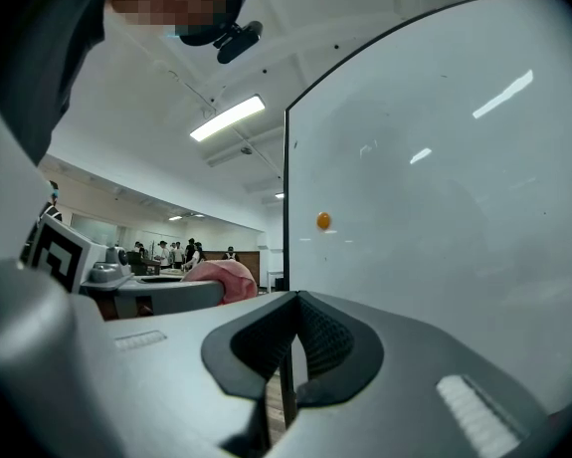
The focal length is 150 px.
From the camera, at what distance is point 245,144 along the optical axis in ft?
9.450

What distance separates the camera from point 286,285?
332 millimetres

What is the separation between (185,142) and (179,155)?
321mm

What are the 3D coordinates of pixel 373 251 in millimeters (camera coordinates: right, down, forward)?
(120, 32, 188)

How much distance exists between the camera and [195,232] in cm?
471.6

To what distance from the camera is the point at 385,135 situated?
0.180 meters

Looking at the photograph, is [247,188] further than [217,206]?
Yes

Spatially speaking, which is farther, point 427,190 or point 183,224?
point 183,224

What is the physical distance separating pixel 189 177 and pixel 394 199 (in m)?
3.861

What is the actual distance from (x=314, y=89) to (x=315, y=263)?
480 mm

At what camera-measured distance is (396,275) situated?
0.159 metres

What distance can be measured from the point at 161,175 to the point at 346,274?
11.792ft

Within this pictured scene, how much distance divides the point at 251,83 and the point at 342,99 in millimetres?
2447

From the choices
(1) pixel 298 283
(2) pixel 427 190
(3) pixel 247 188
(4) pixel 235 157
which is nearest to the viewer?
(2) pixel 427 190

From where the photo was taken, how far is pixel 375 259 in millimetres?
185

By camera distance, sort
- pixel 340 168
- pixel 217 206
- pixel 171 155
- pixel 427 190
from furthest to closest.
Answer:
pixel 217 206 > pixel 171 155 > pixel 340 168 > pixel 427 190

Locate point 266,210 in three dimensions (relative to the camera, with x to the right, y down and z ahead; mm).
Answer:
(-731, -669, 5459)

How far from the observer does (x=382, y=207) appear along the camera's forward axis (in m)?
0.183

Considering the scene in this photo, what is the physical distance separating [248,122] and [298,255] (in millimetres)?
3026

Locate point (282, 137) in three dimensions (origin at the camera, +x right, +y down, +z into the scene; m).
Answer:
(-0.097, -1.783, 2.659)

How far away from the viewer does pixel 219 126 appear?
166.6 cm

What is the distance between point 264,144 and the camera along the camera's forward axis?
9.381 ft

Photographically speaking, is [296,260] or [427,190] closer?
[427,190]
